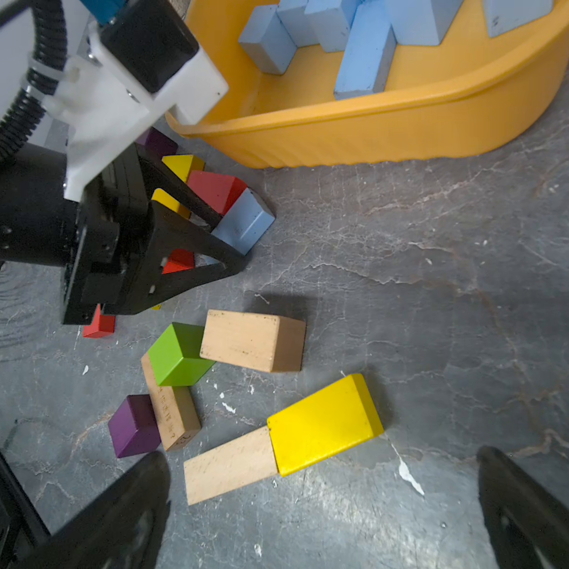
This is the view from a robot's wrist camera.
TCP delta to the yellow tub seen at (370,115) (centimeters; positive means left and up and forward)	-1.9, 8.7, 9.1
TCP delta to the red block seen at (216,189) (centimeters; positive means left and up and forward)	8.7, 3.6, 19.5
TCP delta to the blue block seen at (247,223) (centimeters; count left and up and forward as positive)	5.6, 2.2, 16.0
the yellow brick seen at (322,422) approach depth from the gripper tips (centimeters)	5.6
